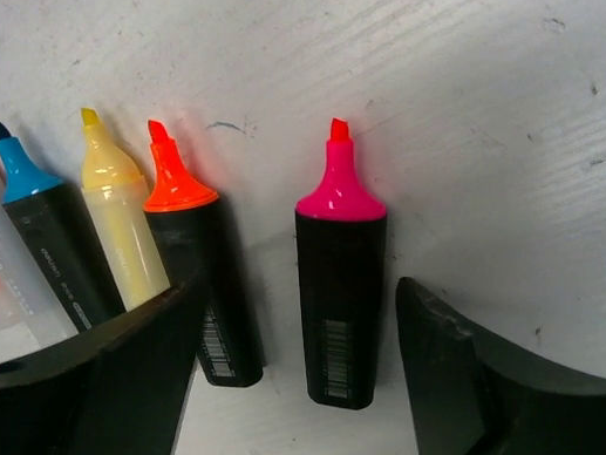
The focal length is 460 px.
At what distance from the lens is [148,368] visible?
10.0 centimetres

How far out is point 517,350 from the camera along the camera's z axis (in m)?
0.087

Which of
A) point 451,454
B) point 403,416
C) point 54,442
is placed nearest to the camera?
point 54,442

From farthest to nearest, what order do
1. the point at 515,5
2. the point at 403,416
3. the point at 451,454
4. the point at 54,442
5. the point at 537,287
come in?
the point at 403,416 → the point at 537,287 → the point at 515,5 → the point at 451,454 → the point at 54,442

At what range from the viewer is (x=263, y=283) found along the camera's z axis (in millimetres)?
166

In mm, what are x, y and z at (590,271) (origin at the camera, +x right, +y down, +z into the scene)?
(82, 13, 128)

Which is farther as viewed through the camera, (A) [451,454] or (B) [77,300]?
(B) [77,300]

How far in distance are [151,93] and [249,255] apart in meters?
0.063

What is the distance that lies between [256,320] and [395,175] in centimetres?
7.7

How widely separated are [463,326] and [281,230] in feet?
0.240

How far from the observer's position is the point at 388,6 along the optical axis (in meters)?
0.121

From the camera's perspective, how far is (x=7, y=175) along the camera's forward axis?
171 mm

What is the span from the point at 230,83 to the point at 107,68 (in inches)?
1.78

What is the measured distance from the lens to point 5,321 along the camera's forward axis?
0.205 m

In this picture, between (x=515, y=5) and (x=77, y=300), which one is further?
(x=77, y=300)

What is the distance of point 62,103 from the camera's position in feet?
0.546

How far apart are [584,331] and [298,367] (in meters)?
0.098

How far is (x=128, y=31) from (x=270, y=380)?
13.4 centimetres

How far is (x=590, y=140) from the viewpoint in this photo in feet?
0.382

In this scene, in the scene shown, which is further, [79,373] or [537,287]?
[537,287]

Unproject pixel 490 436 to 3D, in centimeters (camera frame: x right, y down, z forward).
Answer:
(2.9, 3.2, 6.8)

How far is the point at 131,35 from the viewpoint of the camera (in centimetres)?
14.8

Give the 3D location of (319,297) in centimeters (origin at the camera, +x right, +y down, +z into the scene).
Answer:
(0.5, 2.2, 14.5)
